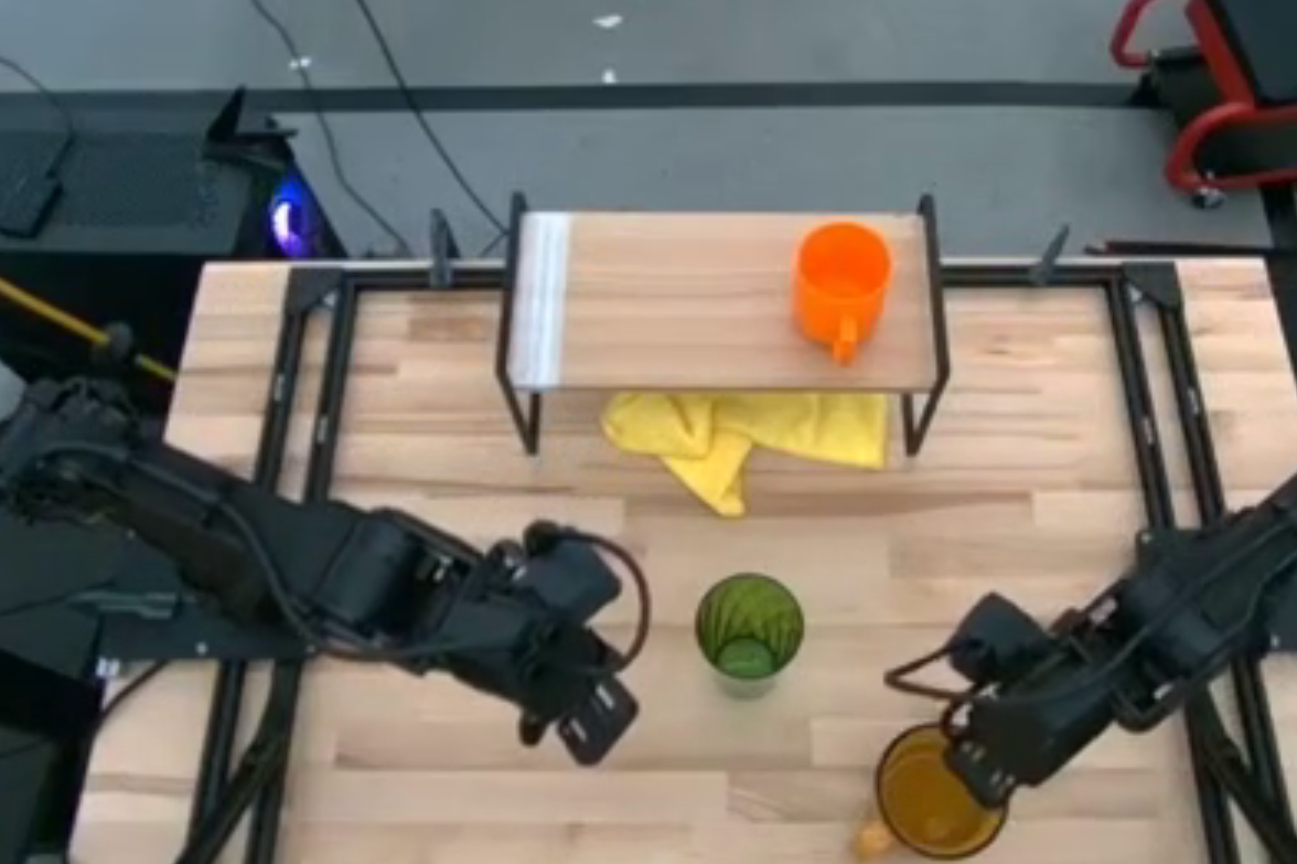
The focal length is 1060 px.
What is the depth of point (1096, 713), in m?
0.665
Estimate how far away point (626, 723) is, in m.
0.685
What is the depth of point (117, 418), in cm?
62.7
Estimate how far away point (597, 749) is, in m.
0.682
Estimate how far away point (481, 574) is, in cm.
77.8
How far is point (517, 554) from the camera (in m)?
0.773
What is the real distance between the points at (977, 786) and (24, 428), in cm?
67.7
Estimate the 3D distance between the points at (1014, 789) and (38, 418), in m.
0.699
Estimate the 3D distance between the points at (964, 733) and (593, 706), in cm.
27.2
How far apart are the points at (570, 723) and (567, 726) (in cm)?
0.3
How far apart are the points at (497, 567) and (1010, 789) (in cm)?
39.9
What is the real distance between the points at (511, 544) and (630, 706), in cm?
16.7
